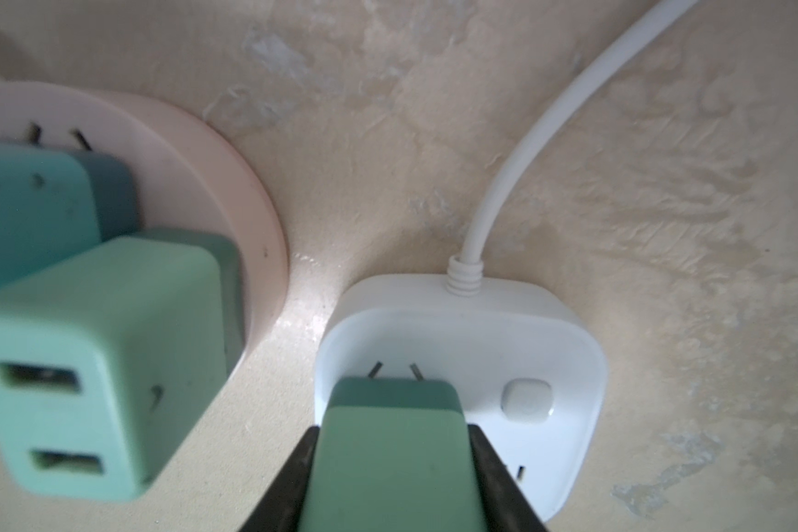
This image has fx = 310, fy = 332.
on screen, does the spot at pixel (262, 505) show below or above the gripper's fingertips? below
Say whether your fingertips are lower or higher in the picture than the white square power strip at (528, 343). lower
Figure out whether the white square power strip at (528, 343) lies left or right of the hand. right
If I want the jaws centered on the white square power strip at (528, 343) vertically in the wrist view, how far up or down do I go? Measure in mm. 25 up
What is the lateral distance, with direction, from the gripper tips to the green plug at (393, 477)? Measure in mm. 1 right
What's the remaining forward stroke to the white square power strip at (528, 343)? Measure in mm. 15
